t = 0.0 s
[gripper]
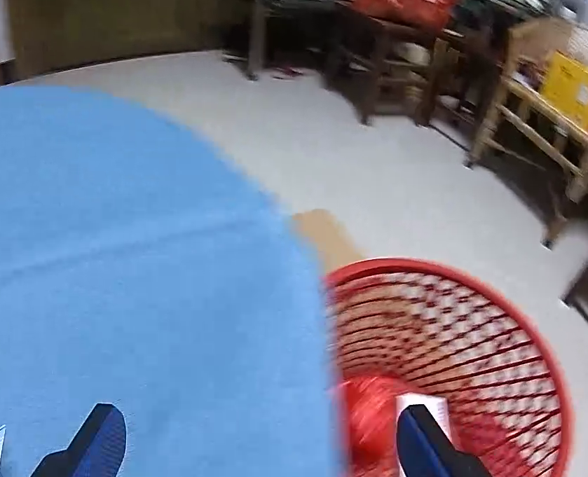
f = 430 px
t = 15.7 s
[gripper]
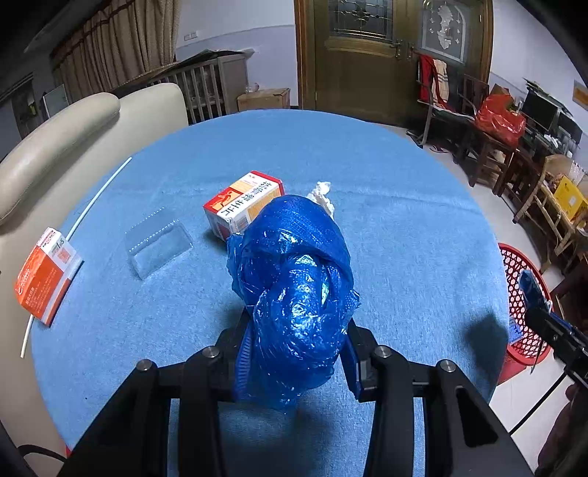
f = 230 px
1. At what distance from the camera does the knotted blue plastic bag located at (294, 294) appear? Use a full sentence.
The range from the camera to the knotted blue plastic bag located at (294, 294) is 87 mm.
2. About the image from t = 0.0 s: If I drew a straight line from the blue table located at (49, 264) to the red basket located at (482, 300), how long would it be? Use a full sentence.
The distance separating the blue table located at (49, 264) and the red basket located at (482, 300) is roughly 346 mm.
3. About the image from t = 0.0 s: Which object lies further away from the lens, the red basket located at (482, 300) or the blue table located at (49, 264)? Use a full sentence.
Measured from the camera, the farther of the red basket located at (482, 300) and the blue table located at (49, 264) is the red basket.
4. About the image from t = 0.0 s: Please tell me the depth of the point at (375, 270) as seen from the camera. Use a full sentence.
The distance between the lens and the point at (375, 270) is 355 mm.
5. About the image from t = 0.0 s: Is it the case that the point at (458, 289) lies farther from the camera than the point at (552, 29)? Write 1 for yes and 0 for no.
0
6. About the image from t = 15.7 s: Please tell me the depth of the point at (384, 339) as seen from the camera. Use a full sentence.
In camera coordinates, the point at (384, 339) has a depth of 173 mm.
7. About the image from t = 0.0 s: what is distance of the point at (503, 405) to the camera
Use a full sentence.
The camera is separated from the point at (503, 405) by 331 mm.
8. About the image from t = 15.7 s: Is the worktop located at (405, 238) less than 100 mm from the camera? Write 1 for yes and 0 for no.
0
